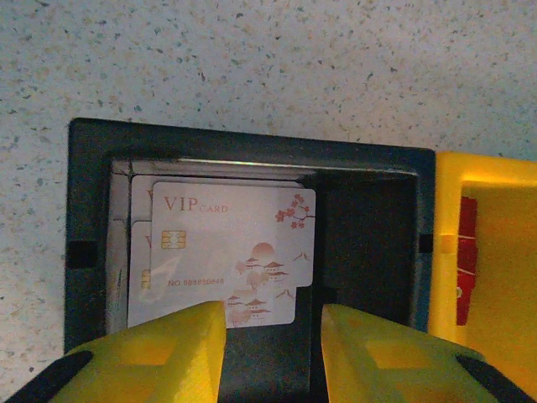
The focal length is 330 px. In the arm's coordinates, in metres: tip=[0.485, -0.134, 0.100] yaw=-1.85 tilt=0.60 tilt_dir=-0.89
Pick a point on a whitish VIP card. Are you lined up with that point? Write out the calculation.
Whitish VIP card: pixel (222, 237)
Where the gripper would land, going straight down: (217, 269)
Error right in the picture ≈ 0.003 m
Error up in the picture ≈ 0.016 m
Picture right, in the arm's axes = (cos(yaw), sin(yaw)) = (cos(-1.85), sin(-1.85)) = (-0.276, -0.961)
Picture up, in the arm's axes = (-sin(yaw), cos(yaw)) = (0.961, -0.276)
Move = error right × picture right + error up × picture up = 0.003 × (-0.276, -0.961) + 0.016 × (0.961, -0.276) = (0.015, -0.007) m
Goal = tip + move = (0.485, -0.134) + (0.015, -0.007) = (0.500, -0.141) m
Distance to move = √(0.015² + (-0.007)²) = 0.017 m
Lined up (within 0.02 m)? 0.017 < 0.02, so yes
